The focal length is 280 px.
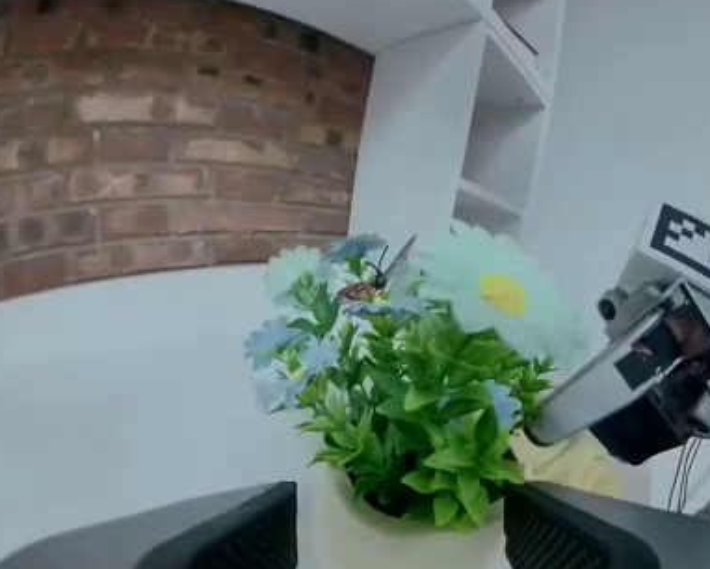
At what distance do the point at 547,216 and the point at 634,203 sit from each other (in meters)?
0.18

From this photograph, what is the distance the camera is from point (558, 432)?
11.6 cm

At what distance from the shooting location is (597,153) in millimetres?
428

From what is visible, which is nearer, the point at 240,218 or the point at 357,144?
the point at 240,218

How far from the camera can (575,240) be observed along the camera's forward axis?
0.47 metres

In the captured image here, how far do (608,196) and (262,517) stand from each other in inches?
26.20

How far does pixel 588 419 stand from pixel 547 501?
0.10 meters

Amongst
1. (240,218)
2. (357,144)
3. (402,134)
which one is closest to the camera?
(402,134)

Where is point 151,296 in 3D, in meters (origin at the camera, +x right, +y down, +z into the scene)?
(-0.307, 0.006, 0.394)

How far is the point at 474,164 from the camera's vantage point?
0.63 meters

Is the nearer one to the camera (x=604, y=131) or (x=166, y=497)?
(x=166, y=497)

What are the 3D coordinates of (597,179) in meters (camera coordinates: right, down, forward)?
(0.459, -0.235, 0.430)

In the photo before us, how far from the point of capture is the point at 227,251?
1.726 ft

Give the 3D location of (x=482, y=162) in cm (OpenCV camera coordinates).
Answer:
(28.5, -29.7, 61.1)

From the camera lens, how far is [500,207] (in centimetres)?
48.3

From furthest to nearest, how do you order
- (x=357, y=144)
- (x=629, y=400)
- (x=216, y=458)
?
1. (x=357, y=144)
2. (x=216, y=458)
3. (x=629, y=400)

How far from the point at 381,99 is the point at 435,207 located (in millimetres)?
250

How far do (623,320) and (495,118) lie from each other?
61.2cm

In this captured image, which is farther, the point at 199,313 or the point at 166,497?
the point at 199,313

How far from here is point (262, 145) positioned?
0.52 meters

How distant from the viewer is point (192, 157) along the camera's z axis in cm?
45.0

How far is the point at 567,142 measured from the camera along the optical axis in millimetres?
473

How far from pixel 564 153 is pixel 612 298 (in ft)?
1.63
